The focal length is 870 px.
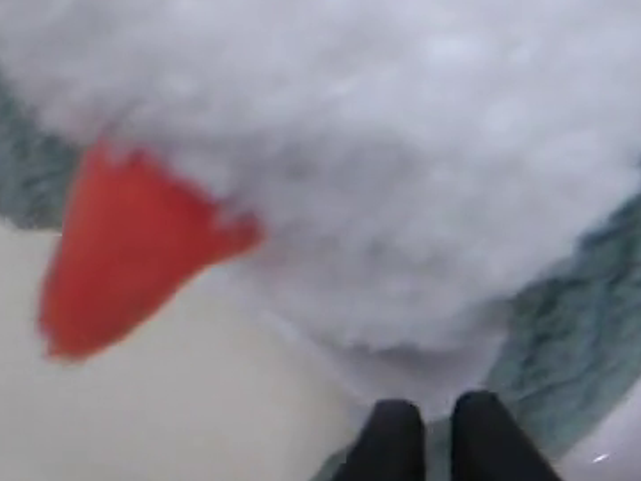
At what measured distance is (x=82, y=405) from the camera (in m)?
0.279

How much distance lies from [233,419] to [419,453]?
17.9 centimetres

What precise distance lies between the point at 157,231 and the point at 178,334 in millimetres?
177

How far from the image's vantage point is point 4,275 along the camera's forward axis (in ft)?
0.934

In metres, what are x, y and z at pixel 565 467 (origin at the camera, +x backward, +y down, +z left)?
(-0.253, 0.067, -0.072)

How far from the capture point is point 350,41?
0.298ft

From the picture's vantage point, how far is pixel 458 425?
0.104 m

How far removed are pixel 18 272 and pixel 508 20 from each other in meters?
0.226

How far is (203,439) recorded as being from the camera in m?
0.274

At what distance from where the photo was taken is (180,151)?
0.099 metres

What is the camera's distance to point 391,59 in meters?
0.092

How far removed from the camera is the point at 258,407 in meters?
0.272

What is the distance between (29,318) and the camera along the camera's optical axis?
28.3 cm

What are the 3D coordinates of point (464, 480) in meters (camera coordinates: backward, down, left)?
(-0.094, 0.026, -0.016)

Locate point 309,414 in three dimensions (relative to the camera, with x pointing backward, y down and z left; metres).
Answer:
(-0.269, 0.054, 0.003)

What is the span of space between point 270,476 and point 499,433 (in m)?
0.180
